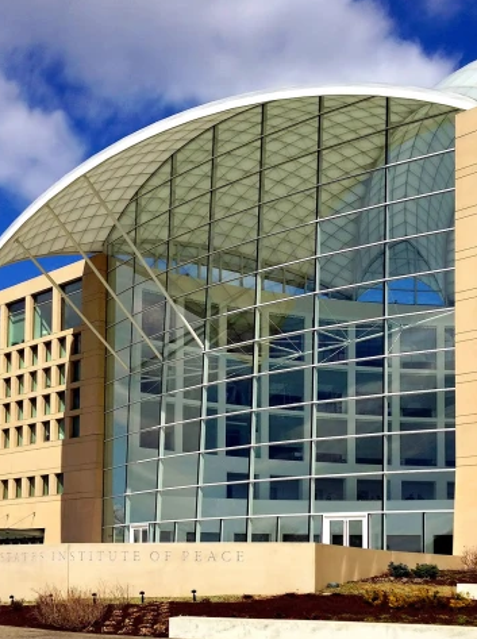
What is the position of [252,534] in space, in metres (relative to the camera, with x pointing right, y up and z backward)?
(0.56, -8.87, -43.63)

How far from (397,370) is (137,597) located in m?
13.6

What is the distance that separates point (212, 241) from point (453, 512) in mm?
18568

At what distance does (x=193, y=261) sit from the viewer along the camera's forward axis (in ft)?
165

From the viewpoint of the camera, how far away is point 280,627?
2185cm

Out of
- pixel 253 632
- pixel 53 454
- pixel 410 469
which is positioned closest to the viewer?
pixel 253 632

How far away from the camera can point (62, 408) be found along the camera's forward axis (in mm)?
60602

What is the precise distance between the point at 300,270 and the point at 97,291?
17.1m

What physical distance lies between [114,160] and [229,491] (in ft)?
51.6

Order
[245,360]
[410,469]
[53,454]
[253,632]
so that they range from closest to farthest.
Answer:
[253,632] < [410,469] < [245,360] < [53,454]

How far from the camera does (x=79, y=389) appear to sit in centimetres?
5949

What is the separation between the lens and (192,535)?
46.9 m

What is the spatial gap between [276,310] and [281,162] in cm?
688

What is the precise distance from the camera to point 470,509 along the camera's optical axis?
3619cm

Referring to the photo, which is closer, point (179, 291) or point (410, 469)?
point (410, 469)

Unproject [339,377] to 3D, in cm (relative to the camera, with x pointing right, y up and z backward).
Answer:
(401, -230, -4203)

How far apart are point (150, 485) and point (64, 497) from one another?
9.88 meters

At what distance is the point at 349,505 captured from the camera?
40.2 m

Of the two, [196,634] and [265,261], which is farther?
[265,261]

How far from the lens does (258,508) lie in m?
43.9

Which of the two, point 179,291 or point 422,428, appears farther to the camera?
point 179,291

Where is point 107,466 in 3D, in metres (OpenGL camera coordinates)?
(-6.95, -7.81, -56.08)

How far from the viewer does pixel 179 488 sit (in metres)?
48.3
